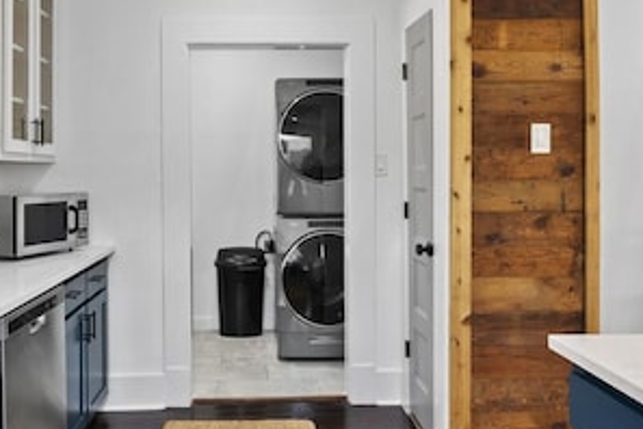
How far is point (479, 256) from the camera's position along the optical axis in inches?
124

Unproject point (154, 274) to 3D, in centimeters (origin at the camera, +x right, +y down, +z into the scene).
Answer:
(-91, 32, 410)

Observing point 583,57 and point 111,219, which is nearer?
point 583,57

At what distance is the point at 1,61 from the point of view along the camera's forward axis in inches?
120

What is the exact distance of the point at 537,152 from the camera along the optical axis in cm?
315

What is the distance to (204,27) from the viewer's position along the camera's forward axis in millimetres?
4006

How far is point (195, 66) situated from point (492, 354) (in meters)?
3.54

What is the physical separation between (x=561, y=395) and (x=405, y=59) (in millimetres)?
1786

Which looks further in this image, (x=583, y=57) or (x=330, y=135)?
(x=330, y=135)

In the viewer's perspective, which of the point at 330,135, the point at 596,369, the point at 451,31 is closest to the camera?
the point at 596,369

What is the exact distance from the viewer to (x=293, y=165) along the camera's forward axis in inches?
195

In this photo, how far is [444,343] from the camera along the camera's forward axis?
328 centimetres

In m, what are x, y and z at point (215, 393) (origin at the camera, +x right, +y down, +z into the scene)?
(-0.61, 1.00, 4.35)

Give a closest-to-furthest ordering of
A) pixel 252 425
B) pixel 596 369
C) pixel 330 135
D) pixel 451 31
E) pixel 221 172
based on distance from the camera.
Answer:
1. pixel 596 369
2. pixel 451 31
3. pixel 252 425
4. pixel 330 135
5. pixel 221 172

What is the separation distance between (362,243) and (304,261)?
2.75 feet

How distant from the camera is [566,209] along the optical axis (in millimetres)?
3180

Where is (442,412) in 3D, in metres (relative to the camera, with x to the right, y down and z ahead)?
(0.50, 0.83, 3.31)

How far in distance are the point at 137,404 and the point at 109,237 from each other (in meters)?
0.90

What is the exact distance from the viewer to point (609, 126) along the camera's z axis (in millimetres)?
4187

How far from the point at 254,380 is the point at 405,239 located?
1.30 meters

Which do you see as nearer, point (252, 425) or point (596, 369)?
point (596, 369)

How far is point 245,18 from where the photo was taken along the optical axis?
402 centimetres

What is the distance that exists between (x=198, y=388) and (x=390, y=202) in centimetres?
155
